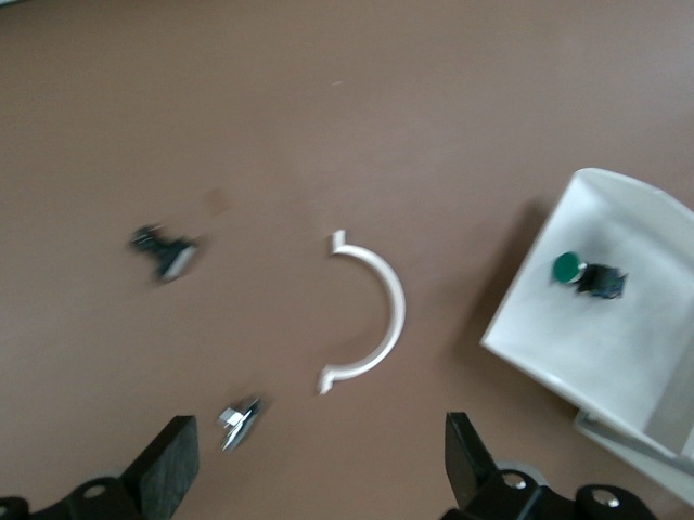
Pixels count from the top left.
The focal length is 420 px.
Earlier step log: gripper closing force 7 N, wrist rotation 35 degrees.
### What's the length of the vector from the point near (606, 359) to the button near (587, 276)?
approximately 136 mm

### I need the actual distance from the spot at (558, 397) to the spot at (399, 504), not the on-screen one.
approximately 266 mm

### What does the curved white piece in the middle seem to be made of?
It seems to be made of plastic.

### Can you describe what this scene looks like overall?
A plain brown surface is seen from above, with a white open container on the right holding a small part with a round green top. A curved white piece, a small dark part and a shiny metallic part lie on the surface. Two black gripper fingers show at the bottom edge.

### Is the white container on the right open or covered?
It is open.

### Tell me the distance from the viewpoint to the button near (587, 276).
approximately 525 mm

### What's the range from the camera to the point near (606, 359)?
approximately 573 mm

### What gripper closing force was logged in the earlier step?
7 N

